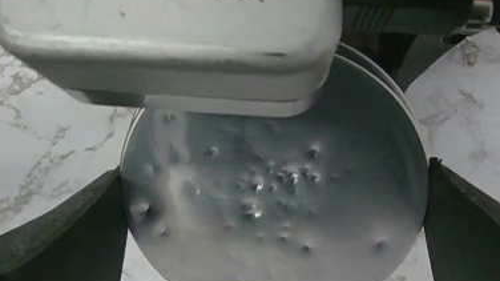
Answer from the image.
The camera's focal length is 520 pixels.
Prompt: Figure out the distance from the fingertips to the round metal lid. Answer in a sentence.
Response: The distance from the fingertips to the round metal lid is 1.1cm.

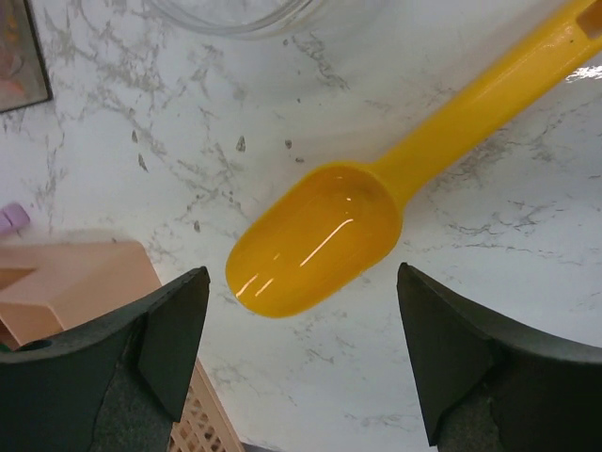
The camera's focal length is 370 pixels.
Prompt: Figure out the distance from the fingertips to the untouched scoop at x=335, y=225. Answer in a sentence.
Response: The distance from the fingertips to the untouched scoop at x=335, y=225 is 6.8cm.

